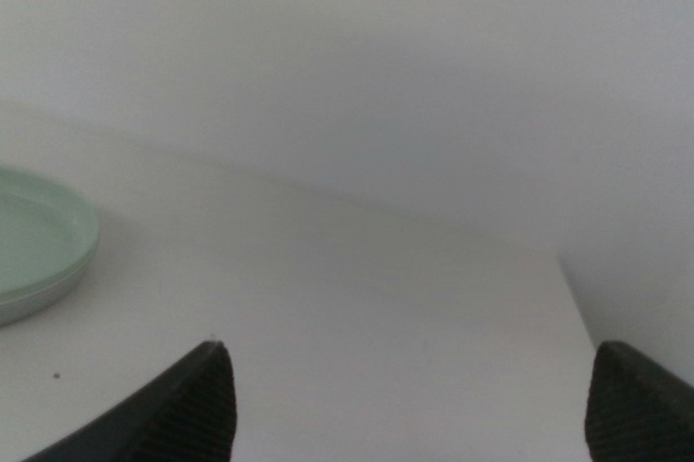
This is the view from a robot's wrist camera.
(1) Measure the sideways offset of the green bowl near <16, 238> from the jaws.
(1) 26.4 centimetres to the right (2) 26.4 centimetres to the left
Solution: (2) 26.4 centimetres to the left
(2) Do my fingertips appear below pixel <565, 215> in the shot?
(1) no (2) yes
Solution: (2) yes
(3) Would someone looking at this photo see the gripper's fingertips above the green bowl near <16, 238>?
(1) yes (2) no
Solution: (2) no
